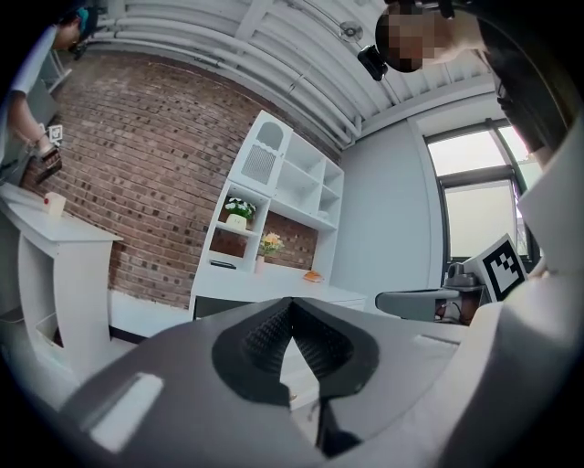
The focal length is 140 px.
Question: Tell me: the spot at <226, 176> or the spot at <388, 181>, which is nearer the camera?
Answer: The spot at <226, 176>.

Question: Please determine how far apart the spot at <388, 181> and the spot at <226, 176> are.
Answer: Approx. 1.59 metres.

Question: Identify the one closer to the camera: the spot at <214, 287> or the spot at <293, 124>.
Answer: The spot at <214, 287>.

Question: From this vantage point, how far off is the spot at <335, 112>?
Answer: Approx. 1.23 metres.

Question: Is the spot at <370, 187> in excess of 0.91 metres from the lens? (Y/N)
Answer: Y.

